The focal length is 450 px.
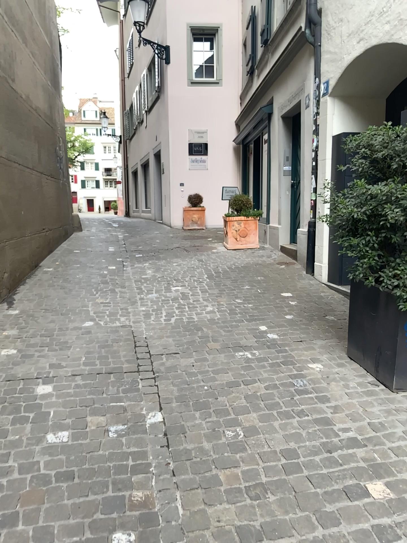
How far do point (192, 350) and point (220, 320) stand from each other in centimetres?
70

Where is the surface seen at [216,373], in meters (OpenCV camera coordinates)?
(0.09, 0.73, 3.07)

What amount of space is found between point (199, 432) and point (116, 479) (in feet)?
1.70

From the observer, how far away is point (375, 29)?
391cm

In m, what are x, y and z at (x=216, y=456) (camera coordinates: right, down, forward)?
(0.07, 0.93, 2.21)

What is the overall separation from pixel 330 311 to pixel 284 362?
4.20 feet

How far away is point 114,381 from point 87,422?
1.63ft

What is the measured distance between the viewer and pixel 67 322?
13.2 ft

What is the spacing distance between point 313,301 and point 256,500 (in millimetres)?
2917

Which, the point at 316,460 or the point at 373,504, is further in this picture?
the point at 316,460

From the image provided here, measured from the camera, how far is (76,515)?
1.83 meters

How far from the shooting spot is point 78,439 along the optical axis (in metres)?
2.32

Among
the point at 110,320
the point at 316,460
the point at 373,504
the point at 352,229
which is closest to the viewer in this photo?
the point at 373,504

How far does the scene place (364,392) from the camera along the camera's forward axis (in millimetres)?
2732

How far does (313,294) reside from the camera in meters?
4.86

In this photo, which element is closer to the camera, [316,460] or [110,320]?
[316,460]

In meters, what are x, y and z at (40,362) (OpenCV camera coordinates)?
(-1.14, 0.68, 3.18)

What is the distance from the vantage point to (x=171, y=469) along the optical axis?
2127mm

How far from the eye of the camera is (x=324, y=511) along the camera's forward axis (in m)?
1.85

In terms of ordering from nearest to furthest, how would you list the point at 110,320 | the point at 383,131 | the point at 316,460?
1. the point at 316,460
2. the point at 383,131
3. the point at 110,320

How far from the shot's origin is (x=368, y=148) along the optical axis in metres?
2.91

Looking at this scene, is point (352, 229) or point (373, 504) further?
point (352, 229)

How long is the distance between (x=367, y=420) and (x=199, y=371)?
114 centimetres
